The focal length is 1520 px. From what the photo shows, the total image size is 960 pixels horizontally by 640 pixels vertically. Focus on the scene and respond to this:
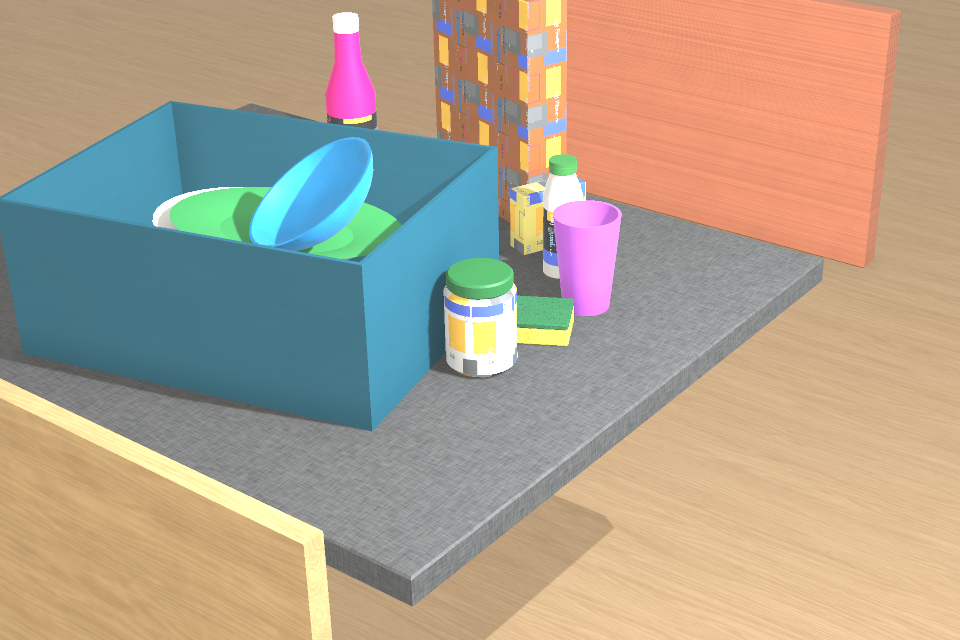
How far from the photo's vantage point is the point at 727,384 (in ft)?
9.512

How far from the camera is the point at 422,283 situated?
57.02 inches

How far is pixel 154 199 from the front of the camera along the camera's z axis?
67.16 inches

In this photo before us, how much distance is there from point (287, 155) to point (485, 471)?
506 mm

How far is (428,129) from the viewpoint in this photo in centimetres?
414.2

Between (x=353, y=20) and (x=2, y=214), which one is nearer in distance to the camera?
(x=2, y=214)

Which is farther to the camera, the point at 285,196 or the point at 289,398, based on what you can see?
the point at 285,196

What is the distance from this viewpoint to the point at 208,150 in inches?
67.41

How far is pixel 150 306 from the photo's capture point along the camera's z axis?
144.6 centimetres

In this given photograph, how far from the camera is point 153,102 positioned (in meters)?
4.383

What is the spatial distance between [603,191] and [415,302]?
2.299 m

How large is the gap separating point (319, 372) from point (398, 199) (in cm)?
30.5

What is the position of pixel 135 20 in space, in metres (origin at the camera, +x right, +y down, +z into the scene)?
(-1.159, -1.007, 5.112)

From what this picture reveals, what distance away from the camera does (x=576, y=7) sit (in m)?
3.531

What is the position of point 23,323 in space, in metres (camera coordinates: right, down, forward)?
(-0.459, 0.004, 1.527)

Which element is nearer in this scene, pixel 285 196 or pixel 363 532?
pixel 363 532

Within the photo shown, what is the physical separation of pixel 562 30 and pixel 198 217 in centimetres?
46.6
